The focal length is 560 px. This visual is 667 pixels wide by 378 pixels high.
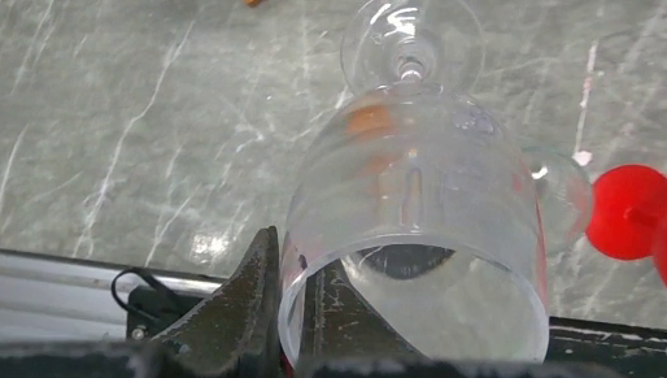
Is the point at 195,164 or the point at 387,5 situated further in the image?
the point at 195,164

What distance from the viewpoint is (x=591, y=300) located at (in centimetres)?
45.2

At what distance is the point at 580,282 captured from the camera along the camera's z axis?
449 mm

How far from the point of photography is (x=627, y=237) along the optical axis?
43.5cm

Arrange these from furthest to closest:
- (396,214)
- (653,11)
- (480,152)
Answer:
(653,11) → (480,152) → (396,214)

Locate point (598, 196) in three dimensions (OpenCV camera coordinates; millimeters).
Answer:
(205, 6, 434)

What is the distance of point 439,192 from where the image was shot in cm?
12.6

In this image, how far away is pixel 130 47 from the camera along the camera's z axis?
432 mm

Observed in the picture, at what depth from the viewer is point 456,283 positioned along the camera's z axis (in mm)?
146

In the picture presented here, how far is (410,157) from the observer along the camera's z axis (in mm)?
135

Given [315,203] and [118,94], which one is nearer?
[315,203]

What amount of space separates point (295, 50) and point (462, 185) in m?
0.320

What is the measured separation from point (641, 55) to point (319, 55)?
0.240 m

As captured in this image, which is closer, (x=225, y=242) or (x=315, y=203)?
(x=315, y=203)

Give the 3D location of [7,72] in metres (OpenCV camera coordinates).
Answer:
(-0.262, -0.094, 0.441)

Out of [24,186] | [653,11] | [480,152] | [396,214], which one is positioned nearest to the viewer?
[396,214]

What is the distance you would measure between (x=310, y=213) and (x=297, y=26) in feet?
1.052

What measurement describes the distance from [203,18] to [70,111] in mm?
131

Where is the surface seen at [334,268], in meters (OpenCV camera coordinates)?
(0.000, 0.016, 0.114)

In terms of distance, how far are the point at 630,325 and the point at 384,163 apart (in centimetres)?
40.8

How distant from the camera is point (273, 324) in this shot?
89 millimetres

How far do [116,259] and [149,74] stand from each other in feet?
0.510

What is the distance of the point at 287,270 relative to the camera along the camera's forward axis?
114 millimetres
